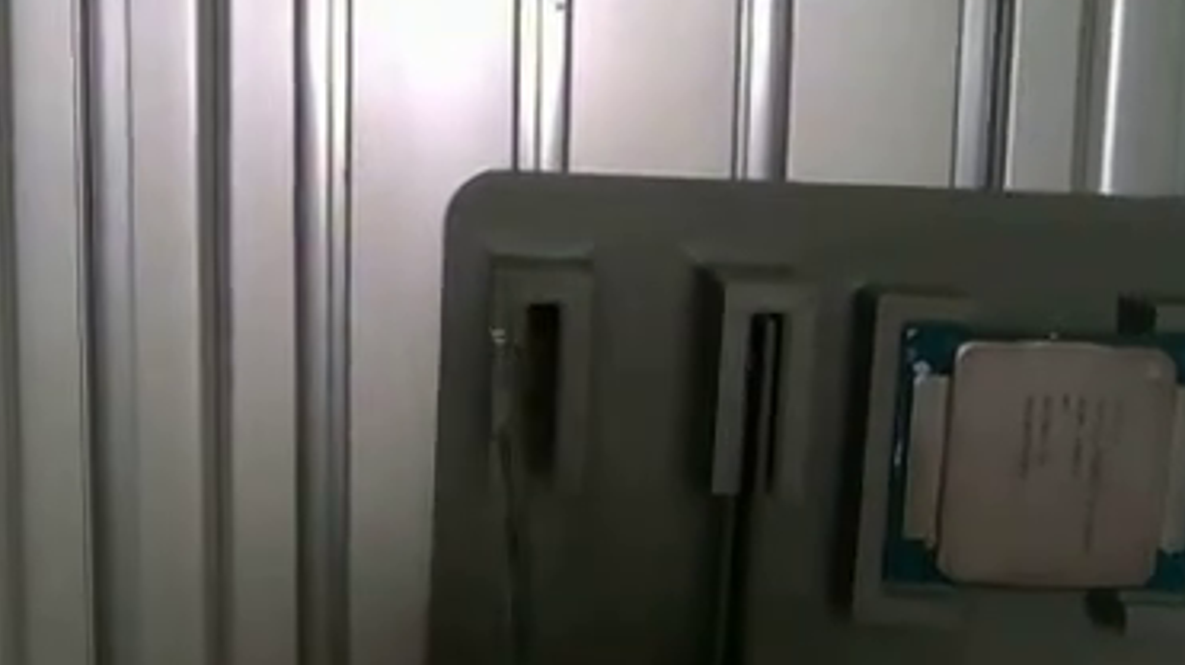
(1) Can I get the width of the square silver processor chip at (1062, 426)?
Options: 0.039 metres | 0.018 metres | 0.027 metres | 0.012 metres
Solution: 0.039 metres
